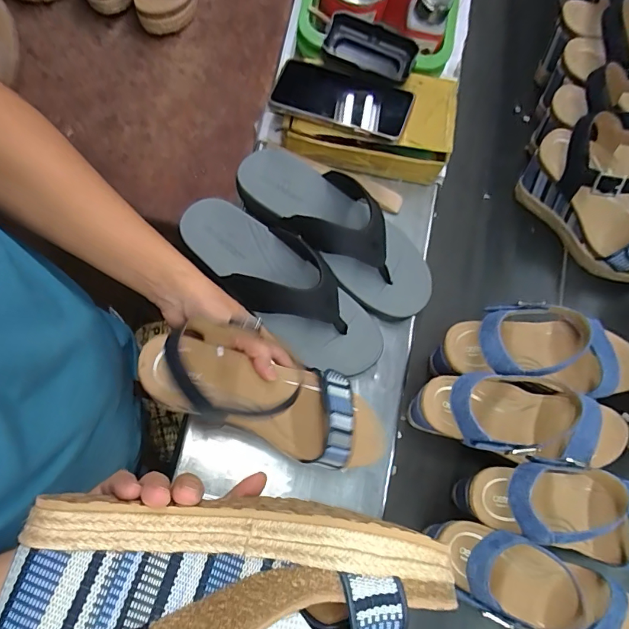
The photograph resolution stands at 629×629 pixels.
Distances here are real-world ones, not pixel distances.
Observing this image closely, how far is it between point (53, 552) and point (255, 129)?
0.61m

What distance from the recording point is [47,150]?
1.063 ft

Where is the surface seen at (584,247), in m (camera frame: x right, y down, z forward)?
(0.332, -0.074, 0.618)

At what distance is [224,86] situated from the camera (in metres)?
0.69

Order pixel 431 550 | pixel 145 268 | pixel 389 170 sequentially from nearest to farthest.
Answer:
pixel 431 550 < pixel 145 268 < pixel 389 170

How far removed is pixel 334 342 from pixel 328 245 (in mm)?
109

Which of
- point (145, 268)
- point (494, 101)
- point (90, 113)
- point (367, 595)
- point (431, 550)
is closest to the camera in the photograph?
point (367, 595)

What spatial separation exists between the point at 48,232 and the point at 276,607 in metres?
0.33

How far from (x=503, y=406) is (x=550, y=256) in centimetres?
25.9

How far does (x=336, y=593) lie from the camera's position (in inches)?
7.63

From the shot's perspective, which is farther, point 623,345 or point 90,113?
point 90,113

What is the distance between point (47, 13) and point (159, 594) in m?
0.86

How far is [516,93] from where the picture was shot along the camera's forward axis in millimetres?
733

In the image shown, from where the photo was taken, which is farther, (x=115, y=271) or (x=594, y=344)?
(x=594, y=344)

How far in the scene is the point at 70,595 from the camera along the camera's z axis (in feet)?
0.57

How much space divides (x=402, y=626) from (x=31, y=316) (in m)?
0.30

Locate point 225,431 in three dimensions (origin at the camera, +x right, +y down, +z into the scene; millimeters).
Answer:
(-105, 136, 472)

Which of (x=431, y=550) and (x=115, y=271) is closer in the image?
(x=431, y=550)

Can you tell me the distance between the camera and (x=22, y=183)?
1.063 feet

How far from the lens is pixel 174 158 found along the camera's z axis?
635mm

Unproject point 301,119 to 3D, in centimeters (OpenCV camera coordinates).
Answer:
(-2.3, -22.8, 57.3)

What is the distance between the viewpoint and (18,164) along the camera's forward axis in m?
0.32

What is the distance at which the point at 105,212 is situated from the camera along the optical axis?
345mm
